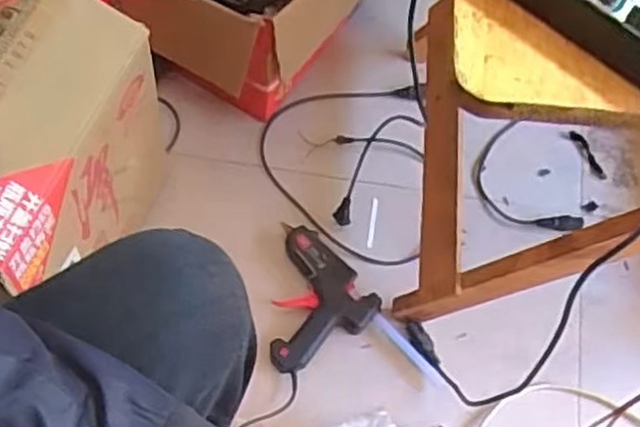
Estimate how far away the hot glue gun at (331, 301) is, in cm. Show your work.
Opposite edges: (294, 226), (294, 376)
Physical size ≈ 20.0 cm
Apparent size = 376 - 226 = 150 px
Focal length ≈ 710 px
Depth = focal length × physical size / apparent size = 710 × 20.0 / 150 = 94.7 cm
